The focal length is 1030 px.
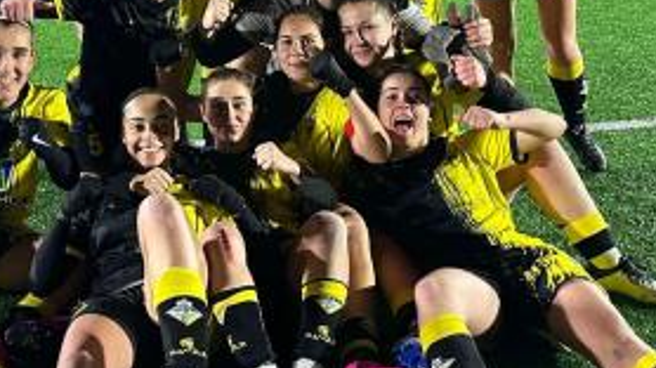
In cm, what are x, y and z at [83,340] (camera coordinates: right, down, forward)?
(-63, 40, 265)

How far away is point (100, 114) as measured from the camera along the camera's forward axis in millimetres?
3541

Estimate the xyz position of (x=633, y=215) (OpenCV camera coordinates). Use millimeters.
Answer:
(1167, 115, 4066)

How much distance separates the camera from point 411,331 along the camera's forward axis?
3029 millimetres

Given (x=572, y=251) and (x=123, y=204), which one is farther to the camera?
(x=572, y=251)

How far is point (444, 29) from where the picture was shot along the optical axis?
3.49 metres

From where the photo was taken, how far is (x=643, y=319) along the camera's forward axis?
10.8 ft

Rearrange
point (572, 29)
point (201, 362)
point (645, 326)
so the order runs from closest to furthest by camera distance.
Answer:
point (201, 362), point (645, 326), point (572, 29)

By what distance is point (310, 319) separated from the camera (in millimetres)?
2869

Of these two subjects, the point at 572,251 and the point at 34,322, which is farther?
the point at 572,251

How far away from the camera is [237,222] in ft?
9.89

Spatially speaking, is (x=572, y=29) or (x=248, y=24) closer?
(x=248, y=24)

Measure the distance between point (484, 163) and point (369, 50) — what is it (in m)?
0.52

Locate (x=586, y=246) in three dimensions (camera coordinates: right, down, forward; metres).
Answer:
(0.83, 0.20, 3.41)

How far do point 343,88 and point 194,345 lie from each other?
0.92m

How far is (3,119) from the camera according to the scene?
130 inches

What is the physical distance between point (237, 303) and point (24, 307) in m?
0.71

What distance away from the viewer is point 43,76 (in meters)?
6.17

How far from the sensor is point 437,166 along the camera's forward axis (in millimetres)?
3213

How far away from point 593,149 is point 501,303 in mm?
1781

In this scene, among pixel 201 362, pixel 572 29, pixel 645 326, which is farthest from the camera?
pixel 572 29

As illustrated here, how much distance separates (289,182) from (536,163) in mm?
863

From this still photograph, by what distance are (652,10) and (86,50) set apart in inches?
225
